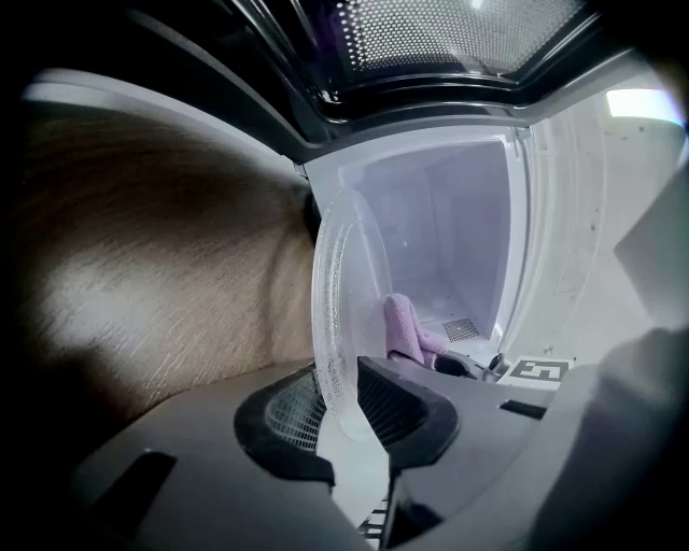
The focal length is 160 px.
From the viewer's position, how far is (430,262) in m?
0.416

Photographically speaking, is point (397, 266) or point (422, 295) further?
point (397, 266)

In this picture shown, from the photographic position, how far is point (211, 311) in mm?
58

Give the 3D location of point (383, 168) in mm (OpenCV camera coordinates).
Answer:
(88, -240, 310)

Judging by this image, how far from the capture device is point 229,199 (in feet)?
0.250

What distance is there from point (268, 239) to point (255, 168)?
5.8 centimetres

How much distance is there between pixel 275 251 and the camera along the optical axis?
4.44 inches

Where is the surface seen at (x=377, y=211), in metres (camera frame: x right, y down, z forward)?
(0.088, -0.172, 0.396)

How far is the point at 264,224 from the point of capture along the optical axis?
0.344ft

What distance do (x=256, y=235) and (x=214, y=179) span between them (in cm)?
4.2

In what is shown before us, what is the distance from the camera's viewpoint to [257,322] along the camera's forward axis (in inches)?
3.32

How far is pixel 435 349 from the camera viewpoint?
16.8cm

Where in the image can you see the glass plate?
[342, 306]

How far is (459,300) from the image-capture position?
0.308 metres

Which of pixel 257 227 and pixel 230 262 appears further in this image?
pixel 257 227

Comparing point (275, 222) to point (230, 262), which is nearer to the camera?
point (230, 262)

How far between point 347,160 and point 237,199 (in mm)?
105

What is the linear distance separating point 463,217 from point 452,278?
0.486 feet
